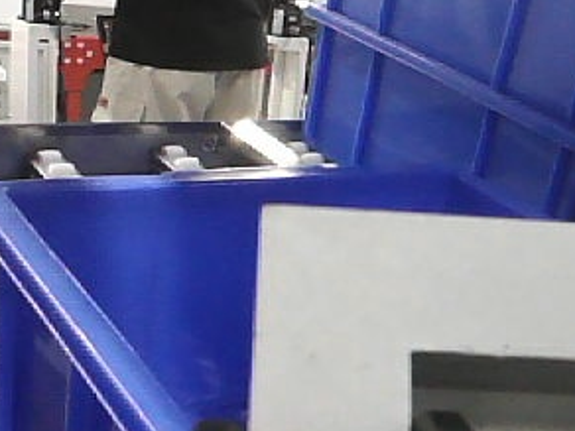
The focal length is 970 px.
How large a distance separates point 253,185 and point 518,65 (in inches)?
15.71

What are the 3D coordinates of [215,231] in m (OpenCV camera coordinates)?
(-0.045, 0.010, 0.610)

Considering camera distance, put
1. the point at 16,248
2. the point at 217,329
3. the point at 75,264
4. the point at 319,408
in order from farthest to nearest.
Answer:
1. the point at 217,329
2. the point at 75,264
3. the point at 16,248
4. the point at 319,408

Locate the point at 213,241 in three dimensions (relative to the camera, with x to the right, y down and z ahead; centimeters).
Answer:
(-4.7, 1.6, 61.2)

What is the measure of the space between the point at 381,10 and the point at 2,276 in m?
0.653

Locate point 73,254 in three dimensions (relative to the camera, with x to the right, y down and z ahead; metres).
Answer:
(-0.122, 0.023, 0.558)

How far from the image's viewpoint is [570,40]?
0.852m

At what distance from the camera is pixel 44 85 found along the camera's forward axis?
7.617 ft

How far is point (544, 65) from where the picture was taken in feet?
2.891

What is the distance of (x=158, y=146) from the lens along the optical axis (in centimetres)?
115.6

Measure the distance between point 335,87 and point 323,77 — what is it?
0.063 feet

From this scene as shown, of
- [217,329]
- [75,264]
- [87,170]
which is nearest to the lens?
[75,264]

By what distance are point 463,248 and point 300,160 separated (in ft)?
3.224

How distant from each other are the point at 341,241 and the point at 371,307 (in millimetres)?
10

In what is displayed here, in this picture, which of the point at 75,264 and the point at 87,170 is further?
the point at 87,170

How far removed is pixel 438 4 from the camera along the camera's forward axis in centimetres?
99.6

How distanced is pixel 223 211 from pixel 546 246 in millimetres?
479

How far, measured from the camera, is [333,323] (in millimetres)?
126

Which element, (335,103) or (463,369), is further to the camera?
(335,103)

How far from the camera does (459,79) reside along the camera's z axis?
37.78 inches

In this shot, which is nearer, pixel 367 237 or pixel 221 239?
pixel 367 237

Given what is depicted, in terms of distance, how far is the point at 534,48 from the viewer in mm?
890

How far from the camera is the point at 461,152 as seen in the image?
98.7 centimetres
